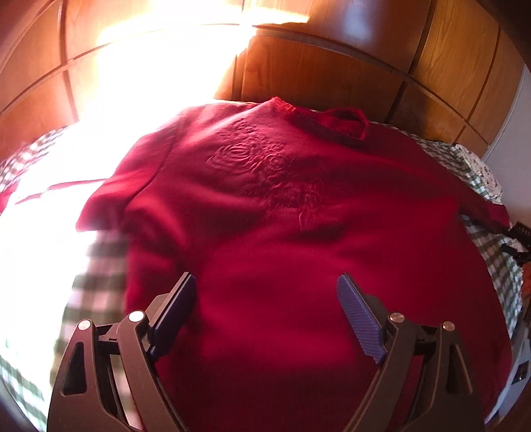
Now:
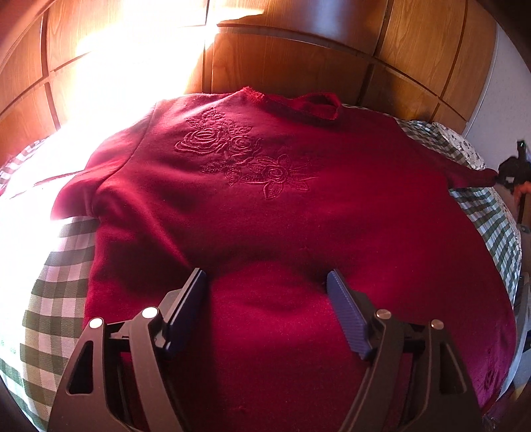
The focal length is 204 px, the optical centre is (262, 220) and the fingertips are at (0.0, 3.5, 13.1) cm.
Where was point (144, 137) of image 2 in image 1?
[173, 148]
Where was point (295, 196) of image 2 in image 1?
[325, 225]
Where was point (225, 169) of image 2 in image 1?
[261, 193]
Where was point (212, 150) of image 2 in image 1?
[246, 170]
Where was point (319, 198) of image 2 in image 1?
[342, 225]
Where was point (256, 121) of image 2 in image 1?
[288, 137]
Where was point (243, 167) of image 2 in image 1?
[278, 191]
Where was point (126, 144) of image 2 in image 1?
[155, 154]
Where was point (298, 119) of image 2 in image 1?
[327, 136]
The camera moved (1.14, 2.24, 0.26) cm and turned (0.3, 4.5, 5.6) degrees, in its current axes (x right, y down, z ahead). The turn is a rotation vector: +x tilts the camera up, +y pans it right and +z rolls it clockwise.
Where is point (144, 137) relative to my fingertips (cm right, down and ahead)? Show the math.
In image 1: (173, 148)
Lens distortion: too large to triangulate
Estimated depth ≈ 15.9 cm
Right of the camera ≈ -11.3 cm
Down from the camera ≈ -7.9 cm
From the fingertips = (right, down, depth) - fingertips = (-11.3, -7.9, 15.9) - (0.0, 3.5, 13.1) = (-11.3, -11.4, 2.8) cm
Between the fingers? no
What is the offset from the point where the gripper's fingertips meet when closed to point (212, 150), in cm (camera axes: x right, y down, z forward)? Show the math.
In image 1: (246, 170)
Lens distortion: too large to triangulate
Estimated depth ≈ 15.8 cm
Right of the camera ≈ -4.1 cm
Down from the camera ≈ -5.7 cm
From the fingertips = (right, down, depth) - fingertips = (-4.1, -5.7, 15.8) - (0.0, 3.5, 13.1) = (-4.1, -9.2, 2.7) cm
Between the fingers? no
